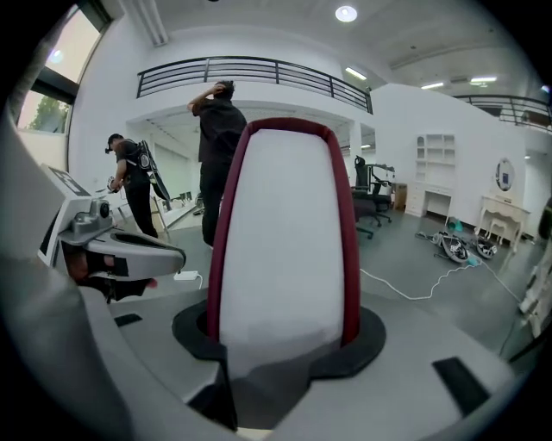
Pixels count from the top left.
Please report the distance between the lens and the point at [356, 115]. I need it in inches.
Approximately 100.4 inches
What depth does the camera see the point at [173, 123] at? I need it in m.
Approximately 2.369 meters
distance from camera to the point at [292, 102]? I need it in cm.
Approximately 208.7 centimeters
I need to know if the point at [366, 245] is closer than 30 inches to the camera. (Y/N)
N
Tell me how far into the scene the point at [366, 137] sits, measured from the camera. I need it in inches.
Approximately 161.8 inches
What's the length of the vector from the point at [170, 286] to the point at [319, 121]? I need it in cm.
Approximately 489.9 centimeters
